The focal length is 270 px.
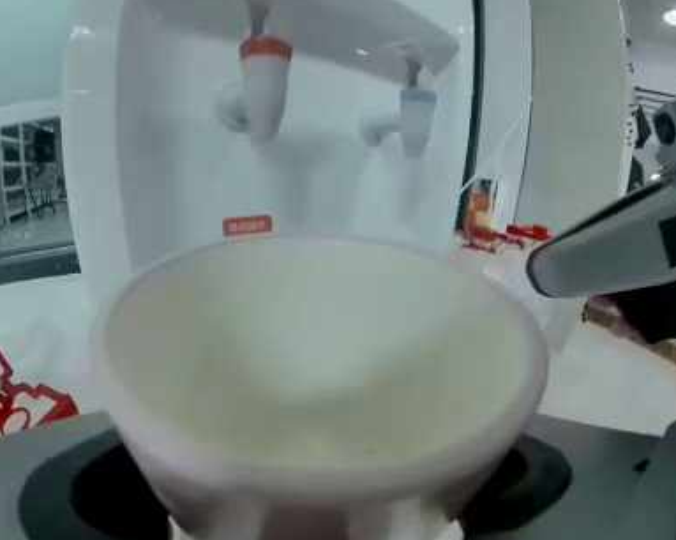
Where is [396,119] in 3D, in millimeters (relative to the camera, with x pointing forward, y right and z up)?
(186, 46, 114)

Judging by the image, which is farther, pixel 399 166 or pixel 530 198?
pixel 530 198

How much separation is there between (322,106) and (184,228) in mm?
115

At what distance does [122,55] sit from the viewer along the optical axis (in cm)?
7.5

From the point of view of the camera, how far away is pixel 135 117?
0.309 feet

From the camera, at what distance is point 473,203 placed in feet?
3.541

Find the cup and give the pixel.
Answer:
(316,352)

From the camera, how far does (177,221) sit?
5.15 inches

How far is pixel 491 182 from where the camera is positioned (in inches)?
39.84

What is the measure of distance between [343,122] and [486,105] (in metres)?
1.333

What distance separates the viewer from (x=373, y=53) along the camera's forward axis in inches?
6.20

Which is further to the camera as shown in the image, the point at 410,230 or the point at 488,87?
the point at 488,87

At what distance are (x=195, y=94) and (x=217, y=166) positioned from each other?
0.132 feet

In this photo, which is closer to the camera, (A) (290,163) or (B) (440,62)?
(A) (290,163)

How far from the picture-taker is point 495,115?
3.478 ft

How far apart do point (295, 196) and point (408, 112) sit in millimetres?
93

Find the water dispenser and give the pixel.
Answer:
[325,69]

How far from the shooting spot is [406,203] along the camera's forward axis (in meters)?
0.227

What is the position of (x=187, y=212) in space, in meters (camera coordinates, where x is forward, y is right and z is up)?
(0.133, -0.083, 0.033)
